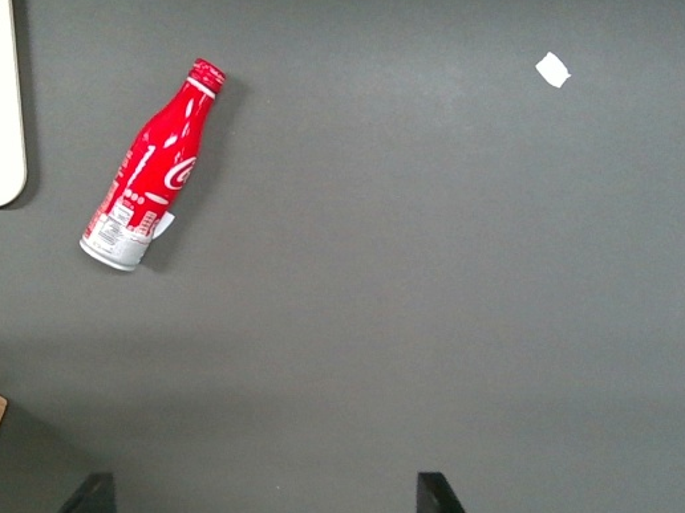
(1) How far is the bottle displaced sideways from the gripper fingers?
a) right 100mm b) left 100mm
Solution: b
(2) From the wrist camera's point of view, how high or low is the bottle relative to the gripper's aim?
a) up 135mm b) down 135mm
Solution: a
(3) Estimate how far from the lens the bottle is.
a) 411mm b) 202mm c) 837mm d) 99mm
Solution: a
